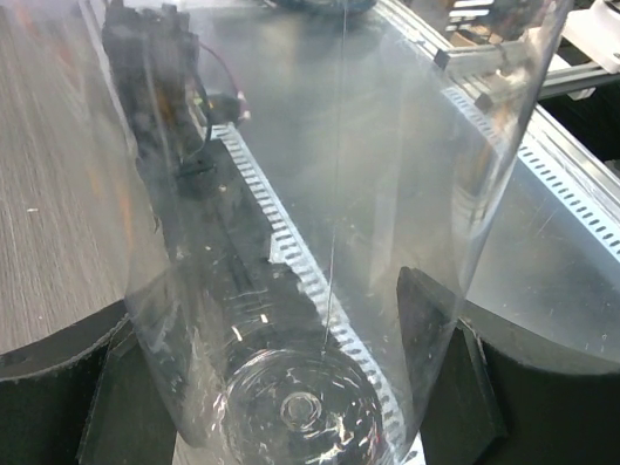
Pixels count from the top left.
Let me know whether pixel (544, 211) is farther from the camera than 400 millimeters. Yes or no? Yes.
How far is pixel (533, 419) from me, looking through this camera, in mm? 63 millimeters.
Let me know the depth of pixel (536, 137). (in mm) 640 millimeters.
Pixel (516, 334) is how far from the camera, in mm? 89 millimeters.
